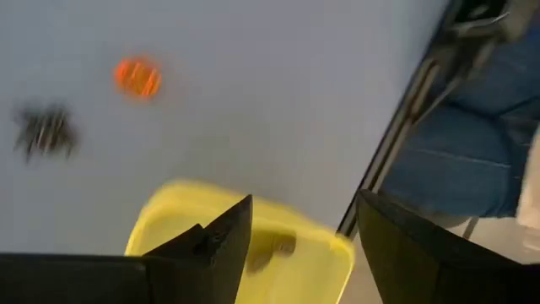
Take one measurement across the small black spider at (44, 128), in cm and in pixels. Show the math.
Physical size ~ 2.5 cm
Endpoints: (42, 108), (47, 154)
Size in the image = sqrt((47 - 42)**2 + (154 - 108)**2) = 46 px
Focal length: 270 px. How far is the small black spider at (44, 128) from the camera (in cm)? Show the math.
Distance = focal length * physical size / size in the image = 270 * 2.5 / 46 = 14.7 cm
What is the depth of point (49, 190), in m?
0.159
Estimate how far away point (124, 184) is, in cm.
17.3
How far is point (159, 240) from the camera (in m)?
0.183
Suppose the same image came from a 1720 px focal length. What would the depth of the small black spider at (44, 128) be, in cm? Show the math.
Distance = focal length * physical size / size in the image = 1720 * 2.5 / 46 = 93.5 cm
